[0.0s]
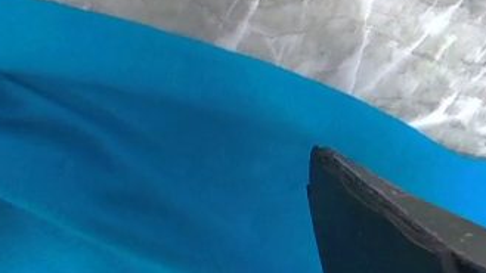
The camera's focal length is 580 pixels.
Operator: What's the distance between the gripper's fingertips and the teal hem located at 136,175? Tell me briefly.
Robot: Looks like 11 millimetres.
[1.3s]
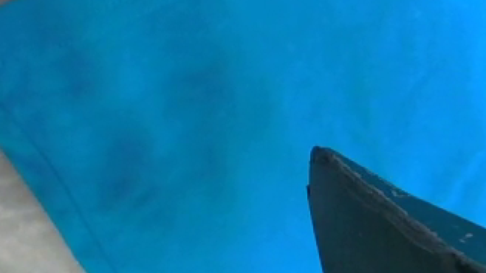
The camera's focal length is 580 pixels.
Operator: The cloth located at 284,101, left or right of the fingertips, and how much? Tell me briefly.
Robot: Roughly 50 millimetres to the right.
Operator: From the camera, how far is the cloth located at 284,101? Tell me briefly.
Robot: 215 millimetres, roughly.
